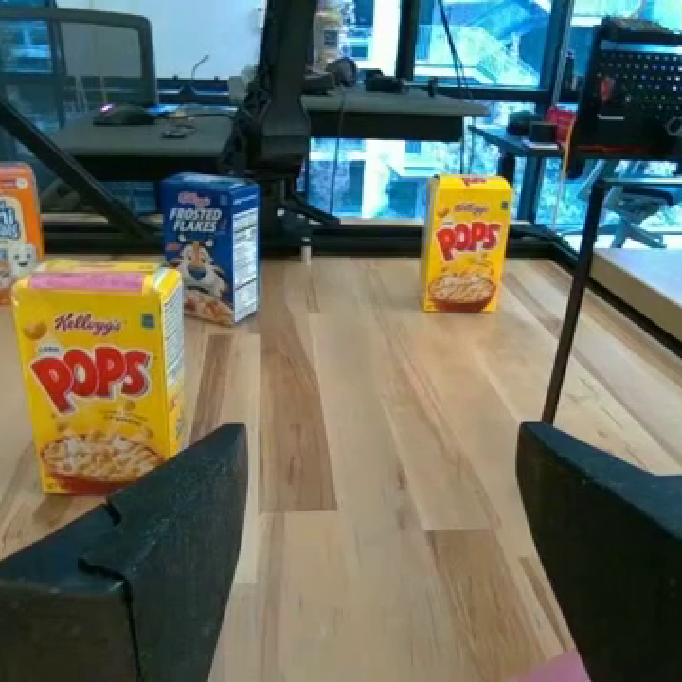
- whats the distance to the yellow cereal box at 99,321 from the gripper fingers
In millimetres, please. Roughly is fine. Say it as you would aloud.
- two hundred twenty-eight millimetres
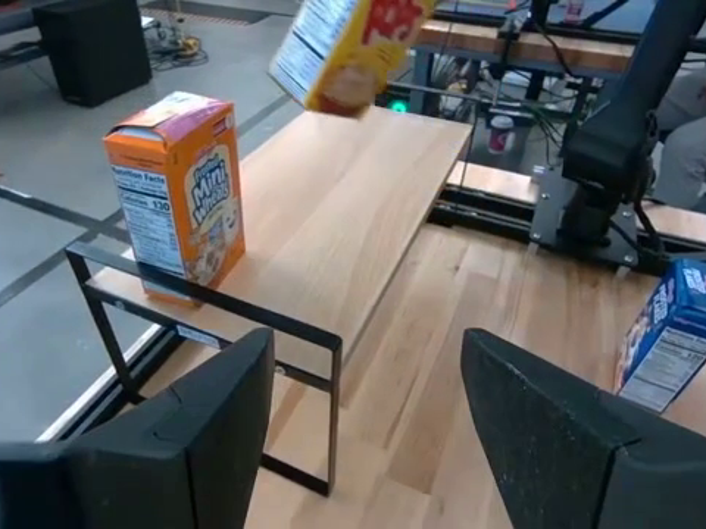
- whats the distance to the blue cereal box at 686,322 from the gripper fingers
In millimetres, please. Roughly is fine. Say it as you would aloud.
- three hundred seventy-seven millimetres
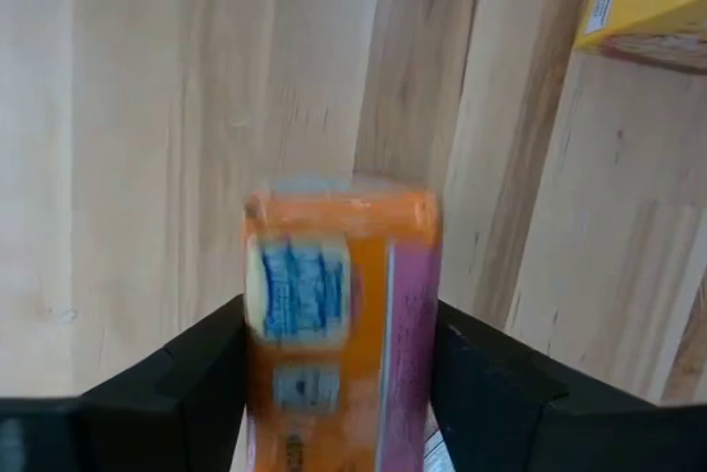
- whats the distance to the yellow box at 649,32 from the gripper fingers
In millimetres, please. Roughly is fine. Say it as you would aloud.
- one hundred fifty-seven millimetres
